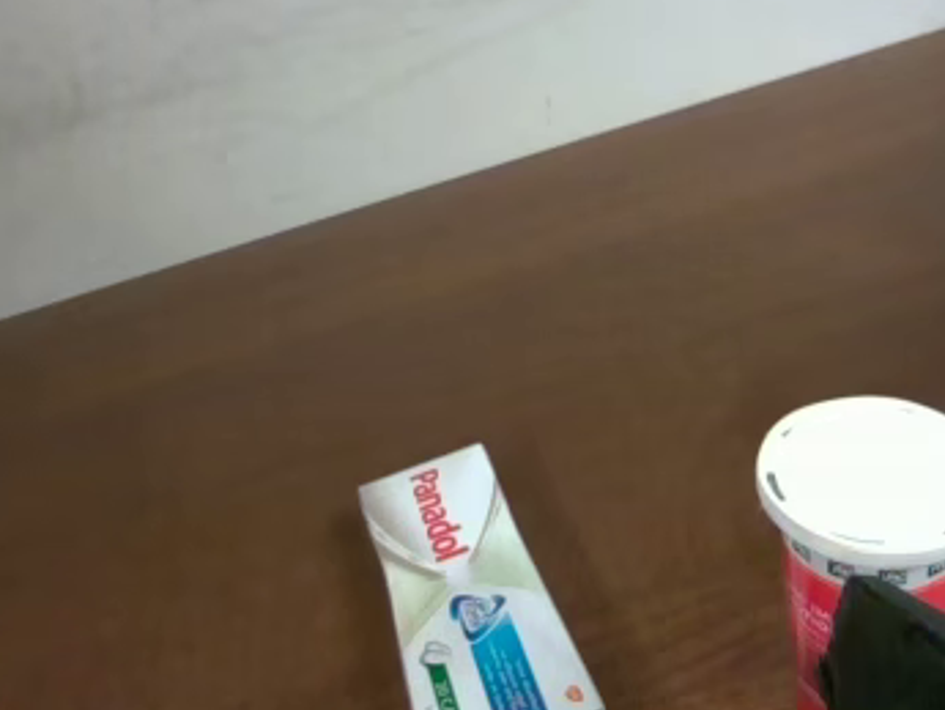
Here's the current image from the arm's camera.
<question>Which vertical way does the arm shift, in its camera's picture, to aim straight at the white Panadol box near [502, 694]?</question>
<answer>down</answer>
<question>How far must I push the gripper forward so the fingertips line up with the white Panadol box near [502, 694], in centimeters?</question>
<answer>10.5 centimeters</answer>
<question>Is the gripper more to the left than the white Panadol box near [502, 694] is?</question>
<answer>yes</answer>
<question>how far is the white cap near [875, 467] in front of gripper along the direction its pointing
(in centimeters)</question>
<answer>4.7 centimeters</answer>
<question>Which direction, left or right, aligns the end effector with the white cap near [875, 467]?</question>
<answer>right</answer>
